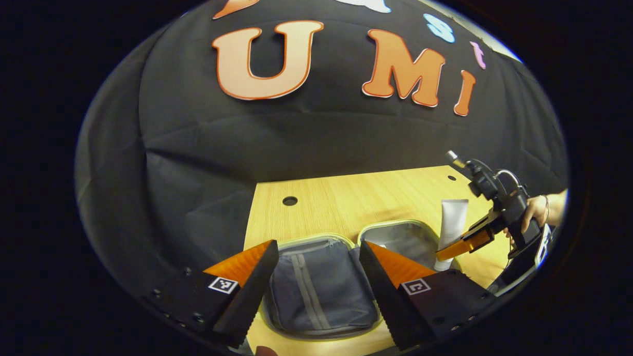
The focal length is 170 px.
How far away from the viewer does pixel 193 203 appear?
1.960ft

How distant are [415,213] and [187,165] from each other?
96.2 cm

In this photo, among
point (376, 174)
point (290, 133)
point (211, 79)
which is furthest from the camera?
point (376, 174)

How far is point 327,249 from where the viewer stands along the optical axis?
0.418m

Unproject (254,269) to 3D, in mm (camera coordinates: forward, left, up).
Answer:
(92, 43, -72)

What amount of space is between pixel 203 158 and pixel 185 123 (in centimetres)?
18.5

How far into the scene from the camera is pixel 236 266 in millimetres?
92

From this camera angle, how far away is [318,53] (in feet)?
1.140

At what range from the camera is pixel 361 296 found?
0.914 feet

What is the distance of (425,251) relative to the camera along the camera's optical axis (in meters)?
0.372

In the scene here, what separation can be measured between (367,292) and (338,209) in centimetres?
37.3

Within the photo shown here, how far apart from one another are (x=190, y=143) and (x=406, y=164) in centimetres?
99.7

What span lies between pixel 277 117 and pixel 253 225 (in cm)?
43.1

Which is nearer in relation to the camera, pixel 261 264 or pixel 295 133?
pixel 261 264

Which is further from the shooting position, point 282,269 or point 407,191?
point 407,191

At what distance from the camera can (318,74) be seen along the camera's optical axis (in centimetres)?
40.3

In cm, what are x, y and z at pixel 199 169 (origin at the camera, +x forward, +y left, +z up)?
(57.9, 50.1, 4.0)

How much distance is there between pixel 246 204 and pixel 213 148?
376mm

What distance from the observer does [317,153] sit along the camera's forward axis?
0.651m

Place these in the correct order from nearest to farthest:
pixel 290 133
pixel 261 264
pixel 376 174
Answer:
pixel 261 264
pixel 290 133
pixel 376 174

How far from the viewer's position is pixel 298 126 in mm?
547

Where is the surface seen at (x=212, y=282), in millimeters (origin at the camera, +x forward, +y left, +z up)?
(61, 60, -67)
